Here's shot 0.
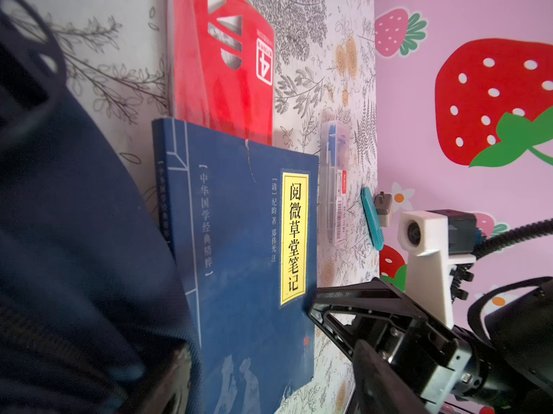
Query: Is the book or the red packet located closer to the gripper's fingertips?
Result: the book
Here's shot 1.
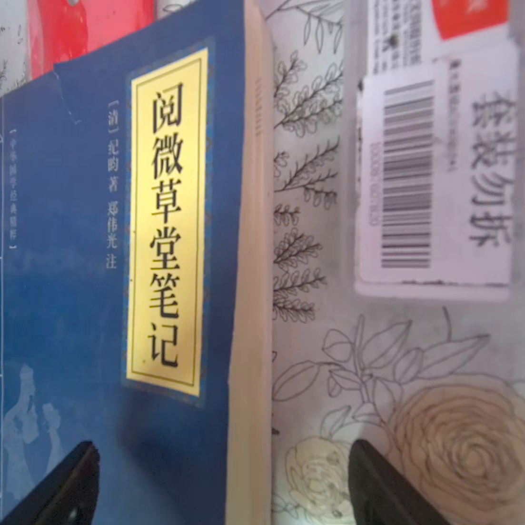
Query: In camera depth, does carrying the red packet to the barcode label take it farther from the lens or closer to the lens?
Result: closer
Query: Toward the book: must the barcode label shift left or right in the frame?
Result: left
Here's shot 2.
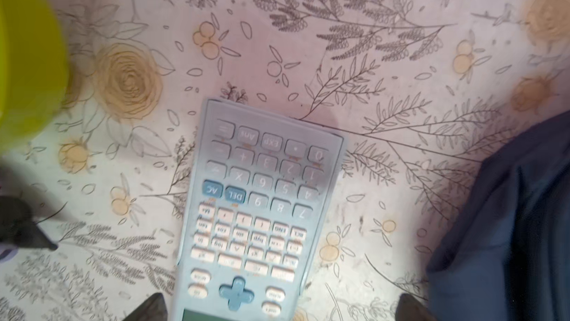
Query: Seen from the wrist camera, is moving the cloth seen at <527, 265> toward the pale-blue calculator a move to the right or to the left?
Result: left
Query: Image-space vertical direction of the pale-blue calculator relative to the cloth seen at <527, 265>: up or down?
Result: up
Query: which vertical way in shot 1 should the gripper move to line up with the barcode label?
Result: up
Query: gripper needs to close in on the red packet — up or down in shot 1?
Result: up
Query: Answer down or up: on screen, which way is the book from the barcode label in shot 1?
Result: down
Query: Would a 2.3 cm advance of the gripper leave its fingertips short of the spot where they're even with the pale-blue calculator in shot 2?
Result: yes
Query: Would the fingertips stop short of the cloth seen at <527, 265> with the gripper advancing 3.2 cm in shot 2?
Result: no
